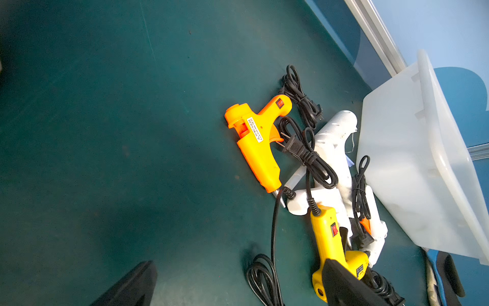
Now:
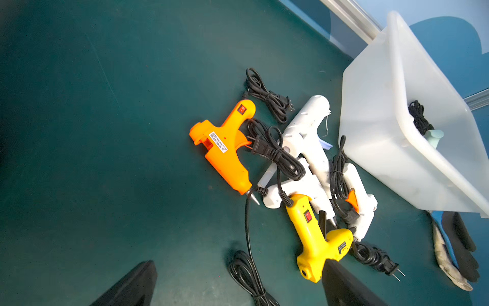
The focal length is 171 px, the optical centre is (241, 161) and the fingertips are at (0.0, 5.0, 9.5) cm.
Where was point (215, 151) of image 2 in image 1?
[250, 138]
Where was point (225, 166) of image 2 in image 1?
[257, 157]
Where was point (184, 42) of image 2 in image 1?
[228, 21]
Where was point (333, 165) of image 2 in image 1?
[356, 182]
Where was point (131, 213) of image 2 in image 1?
[149, 187]
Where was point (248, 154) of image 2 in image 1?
[278, 152]
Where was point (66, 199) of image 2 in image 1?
[76, 150]
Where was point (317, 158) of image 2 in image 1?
[342, 173]
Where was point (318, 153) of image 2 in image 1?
[343, 168]
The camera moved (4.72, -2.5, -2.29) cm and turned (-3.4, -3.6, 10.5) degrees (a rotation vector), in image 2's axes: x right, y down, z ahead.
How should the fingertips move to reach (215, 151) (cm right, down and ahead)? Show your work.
In image 1: (250, 138)
Lens distortion: small
Without the rotation = (250, 138) rotated by (3.4, 3.6, -10.5) degrees = (256, 125)
Shift in x = 256 − 215 = 41 px
Pixels from centre = 256 − 241 = 15 px
Depth = (focal length × move right − pixels from centre × move ahead) ÷ shift = (171 × 4.72 − 15 × (-2.29)) ÷ 41 = (807.12 − (-34.35)) ÷ 41 = 841.47 ÷ 41 = 20.5 cm
Right of the camera = (x − centre x) × depth ÷ focal length = (215 − 241) × 20.5 ÷ 171 = -3.1 cm
Down from the camera = (y − centre y) × depth ÷ focal length = (151 − 161) × 20.5 ÷ 171 = -1.2 cm
Offset = (right, down, depth) − fingertips = (-3.1, -1.2, 20.5) − (0.0, 5.0, 9.5) = (-3.1, -6.2, 11.0) cm
Between the fingers? no
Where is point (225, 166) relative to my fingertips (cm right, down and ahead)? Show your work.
In image 1: (257, 157)
Lens distortion: small
Without the rotation = (257, 157) rotated by (3.4, 3.6, -10.5) degrees = (266, 143)
Shift in x = 266 − 225 = 41 px
Pixels from centre = 266 − 241 = 25 px
Depth = (focal length × move right − pixels from centre × move ahead) ÷ shift = (171 × 4.72 − 25 × (-2.29)) ÷ 41 = (807.12 − (-57.25)) ÷ 41 = 864.37 ÷ 41 = 21.1 cm
Right of the camera = (x − centre x) × depth ÷ focal length = (225 − 241) × 21.1 ÷ 171 = -2.0 cm
Down from the camera = (y − centre y) × depth ÷ focal length = (166 − 161) × 21.1 ÷ 171 = 0.6 cm
Offset = (right, down, depth) − fingertips = (-2.0, 0.6, 21.1) − (0.0, 5.0, 9.5) = (-2.0, -4.4, 11.6) cm
Between the fingers? no
